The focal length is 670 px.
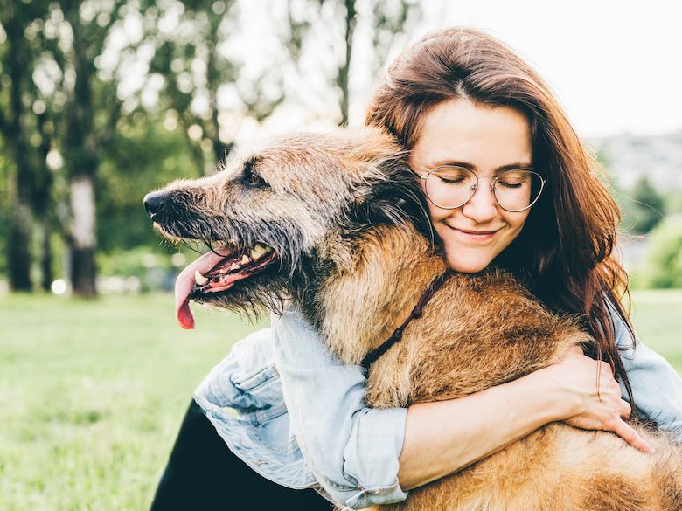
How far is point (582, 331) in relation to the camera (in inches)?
92.1

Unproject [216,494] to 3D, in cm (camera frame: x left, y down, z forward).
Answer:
(50, 97, 273)

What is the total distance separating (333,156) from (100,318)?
1154 cm

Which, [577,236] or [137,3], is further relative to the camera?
[137,3]

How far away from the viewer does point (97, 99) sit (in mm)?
19760

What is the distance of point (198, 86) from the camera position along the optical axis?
22252mm

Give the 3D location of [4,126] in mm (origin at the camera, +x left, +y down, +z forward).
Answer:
(10100, -3888, 20335)

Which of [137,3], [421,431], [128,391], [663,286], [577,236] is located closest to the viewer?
[421,431]

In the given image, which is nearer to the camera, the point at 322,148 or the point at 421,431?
the point at 421,431

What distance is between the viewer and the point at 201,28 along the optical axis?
20.7 m

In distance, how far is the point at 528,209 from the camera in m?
2.38

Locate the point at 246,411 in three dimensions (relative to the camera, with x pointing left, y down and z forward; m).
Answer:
(0.38, 0.63, 2.72)

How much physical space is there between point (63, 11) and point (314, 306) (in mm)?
17308

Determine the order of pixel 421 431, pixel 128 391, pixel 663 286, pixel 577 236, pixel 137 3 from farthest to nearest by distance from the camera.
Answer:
1. pixel 663 286
2. pixel 137 3
3. pixel 128 391
4. pixel 577 236
5. pixel 421 431

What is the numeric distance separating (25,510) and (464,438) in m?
2.13

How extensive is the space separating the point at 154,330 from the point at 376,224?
29.8ft

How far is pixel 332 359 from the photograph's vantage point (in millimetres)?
2212

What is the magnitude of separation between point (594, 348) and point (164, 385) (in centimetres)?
438

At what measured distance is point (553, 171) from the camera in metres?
2.35

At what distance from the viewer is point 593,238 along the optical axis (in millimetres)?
2486

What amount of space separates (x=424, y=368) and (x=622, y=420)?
0.67m

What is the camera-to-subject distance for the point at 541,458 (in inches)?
77.7

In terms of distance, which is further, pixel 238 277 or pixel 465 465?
pixel 238 277
